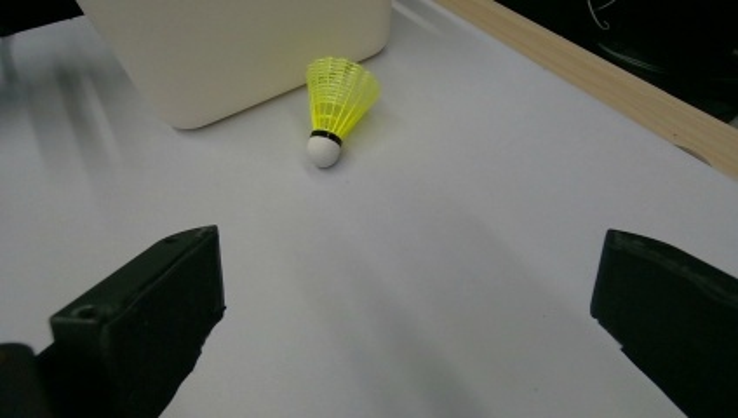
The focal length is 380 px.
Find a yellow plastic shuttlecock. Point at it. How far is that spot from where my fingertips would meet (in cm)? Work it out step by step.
Where the fingertips would meet: pixel (398, 231), depth ~ 11.2 cm
Yellow plastic shuttlecock: pixel (342, 84), depth ~ 29.9 cm
Forward = object depth - fingertip depth = 29.9 - 11.2 = 18.7 cm
Right of the fingertips ~ -3.0 cm
Down from the fingertips ~ -10.5 cm
Straight-line distance = sqrt(forward**2 + right**2 + down**2) = sqrt(18.7**2 + (-3.0)**2 + (-10.5)**2) = 21.7 cm
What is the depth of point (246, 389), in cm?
21.5
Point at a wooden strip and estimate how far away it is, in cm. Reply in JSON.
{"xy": [705, 136], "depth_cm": 34.4}
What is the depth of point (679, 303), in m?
0.070
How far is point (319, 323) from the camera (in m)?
0.236
